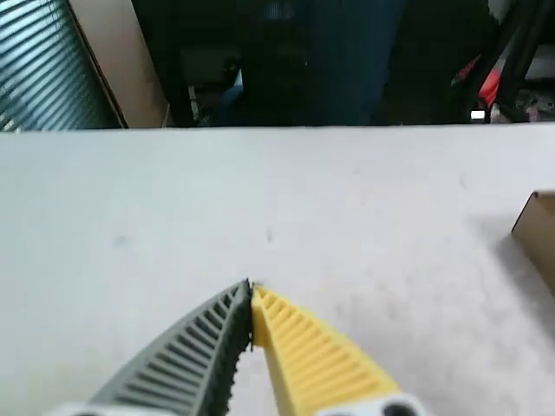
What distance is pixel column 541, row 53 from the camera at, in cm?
171 cm
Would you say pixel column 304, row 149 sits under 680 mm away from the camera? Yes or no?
yes
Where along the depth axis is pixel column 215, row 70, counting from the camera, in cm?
153 cm
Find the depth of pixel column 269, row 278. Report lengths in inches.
13 in
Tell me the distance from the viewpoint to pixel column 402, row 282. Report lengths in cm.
31 cm
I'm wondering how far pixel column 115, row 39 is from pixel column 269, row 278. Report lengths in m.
1.00 m
